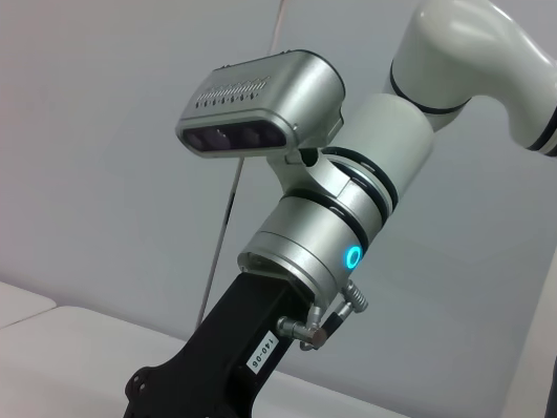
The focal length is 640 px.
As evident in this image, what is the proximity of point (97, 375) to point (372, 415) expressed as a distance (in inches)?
12.42

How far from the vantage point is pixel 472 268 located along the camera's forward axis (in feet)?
2.528

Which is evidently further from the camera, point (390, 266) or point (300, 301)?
point (390, 266)

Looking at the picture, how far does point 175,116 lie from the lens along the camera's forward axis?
812 millimetres

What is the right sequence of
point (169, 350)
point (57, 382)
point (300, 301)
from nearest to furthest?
1. point (300, 301)
2. point (57, 382)
3. point (169, 350)

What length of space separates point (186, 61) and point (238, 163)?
0.471ft

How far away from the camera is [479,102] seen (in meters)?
0.759

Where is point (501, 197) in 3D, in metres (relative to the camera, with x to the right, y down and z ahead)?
(0.262, -0.013, 0.762)

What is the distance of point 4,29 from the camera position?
0.838 m

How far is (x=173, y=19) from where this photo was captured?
80.6 centimetres

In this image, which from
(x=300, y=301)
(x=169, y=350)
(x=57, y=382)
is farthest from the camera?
(x=169, y=350)

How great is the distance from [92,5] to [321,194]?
557mm

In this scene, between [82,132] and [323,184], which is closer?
[323,184]

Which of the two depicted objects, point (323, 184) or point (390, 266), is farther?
point (390, 266)

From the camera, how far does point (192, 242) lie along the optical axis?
0.818m

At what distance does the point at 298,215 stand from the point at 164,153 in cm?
45.8

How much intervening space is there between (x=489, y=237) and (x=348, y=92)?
0.240 metres

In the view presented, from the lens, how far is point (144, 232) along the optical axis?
0.827 meters

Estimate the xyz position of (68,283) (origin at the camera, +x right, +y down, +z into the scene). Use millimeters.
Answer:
(-279, 99, 846)

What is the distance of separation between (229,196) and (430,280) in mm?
268

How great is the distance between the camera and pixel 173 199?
32.22 inches

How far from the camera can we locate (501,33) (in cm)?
41.5

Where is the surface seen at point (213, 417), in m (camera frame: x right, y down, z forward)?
(-0.033, 0.107, 0.327)
